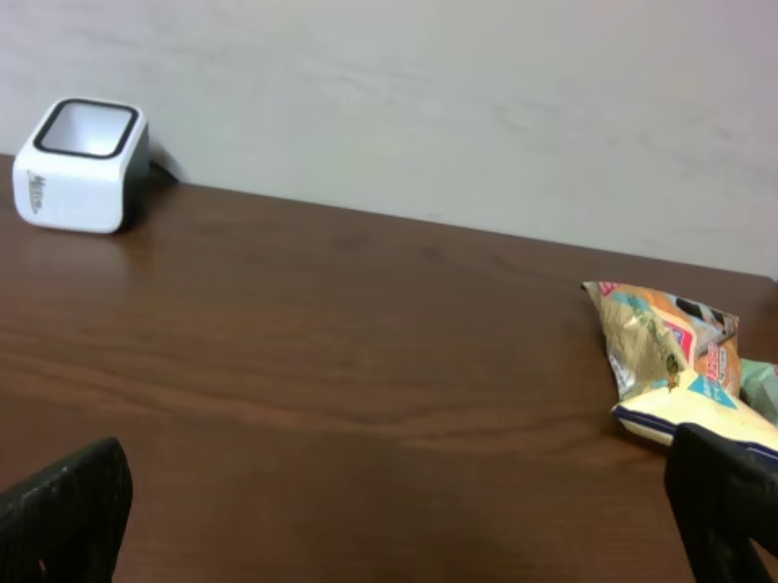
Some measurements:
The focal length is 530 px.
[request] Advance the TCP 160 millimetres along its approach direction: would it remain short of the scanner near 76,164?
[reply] yep
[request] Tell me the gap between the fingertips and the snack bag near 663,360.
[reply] 332 millimetres
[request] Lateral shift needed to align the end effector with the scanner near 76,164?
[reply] 259 millimetres to the left
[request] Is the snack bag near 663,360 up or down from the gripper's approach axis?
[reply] down
